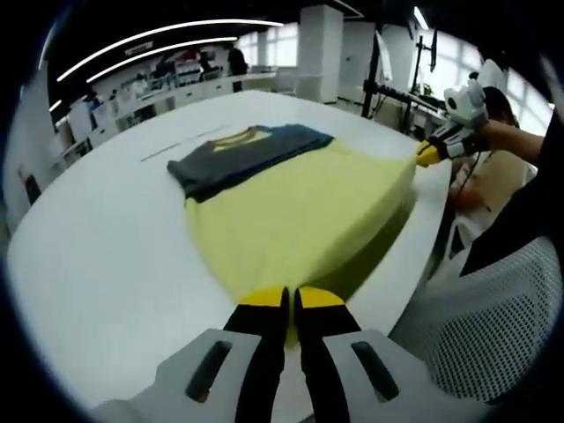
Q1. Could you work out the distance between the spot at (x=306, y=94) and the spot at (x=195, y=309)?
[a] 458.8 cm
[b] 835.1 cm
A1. [a] 458.8 cm

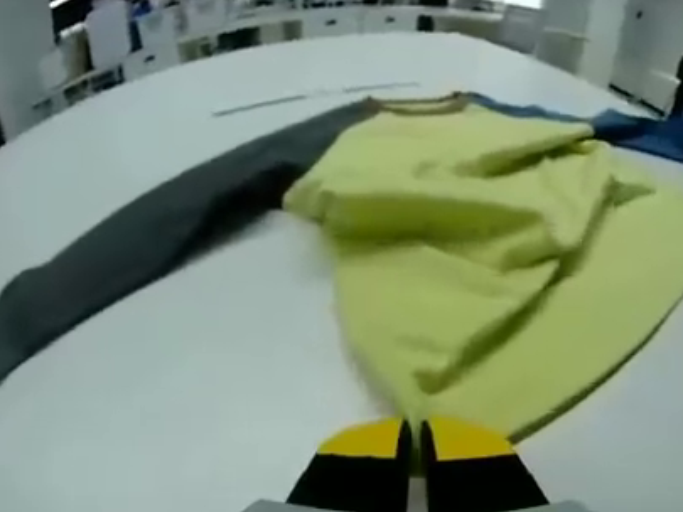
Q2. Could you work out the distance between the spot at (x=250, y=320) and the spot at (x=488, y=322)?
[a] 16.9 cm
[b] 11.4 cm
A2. [b] 11.4 cm

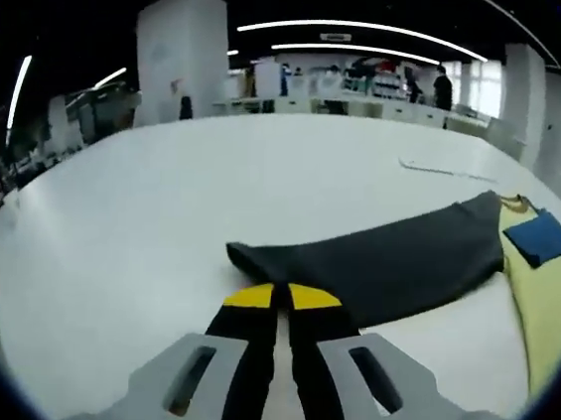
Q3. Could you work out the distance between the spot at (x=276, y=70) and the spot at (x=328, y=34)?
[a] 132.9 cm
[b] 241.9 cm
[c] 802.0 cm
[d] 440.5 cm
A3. [d] 440.5 cm

